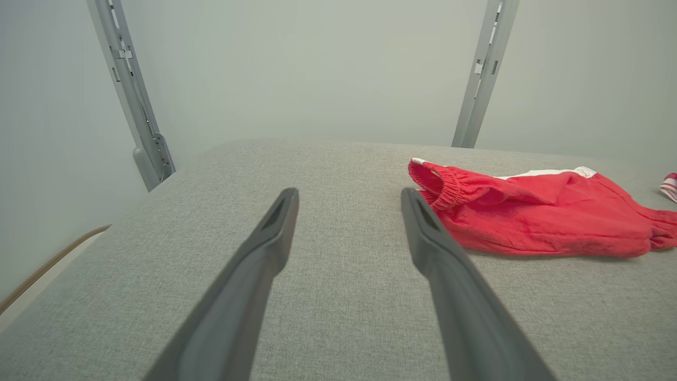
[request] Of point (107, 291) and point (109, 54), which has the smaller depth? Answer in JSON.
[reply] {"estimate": "point (107, 291)"}
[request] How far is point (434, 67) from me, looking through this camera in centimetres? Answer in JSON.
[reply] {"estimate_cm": 69.9}
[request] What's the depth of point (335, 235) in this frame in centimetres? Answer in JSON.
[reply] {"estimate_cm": 27.9}
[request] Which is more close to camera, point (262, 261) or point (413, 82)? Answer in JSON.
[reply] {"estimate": "point (262, 261)"}
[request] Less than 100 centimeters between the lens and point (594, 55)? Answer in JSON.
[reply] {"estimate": true}
